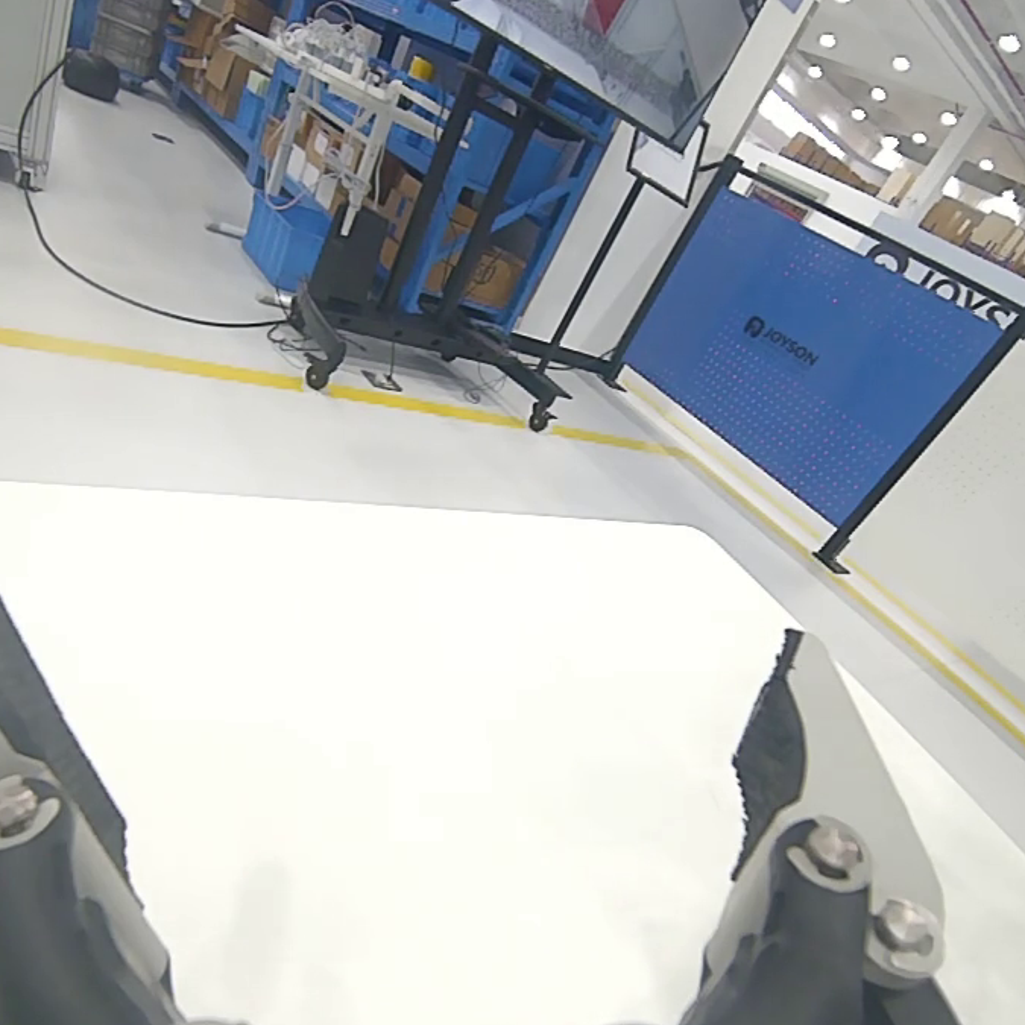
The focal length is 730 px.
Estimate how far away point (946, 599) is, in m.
2.80
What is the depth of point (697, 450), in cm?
362.0
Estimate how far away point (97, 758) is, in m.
0.30
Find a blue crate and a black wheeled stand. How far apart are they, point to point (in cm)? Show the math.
Blue crate: at (281, 239), depth ≈ 278.6 cm
Black wheeled stand: at (336, 305), depth ≈ 239.9 cm
Difference across the image ≈ 50.4 cm
Depth difference = 278.6 − 239.9 = 38.7 cm
Distance = √(difference across the image² + depth difference²) = √(50.4² + 38.7²) = 63.5 cm
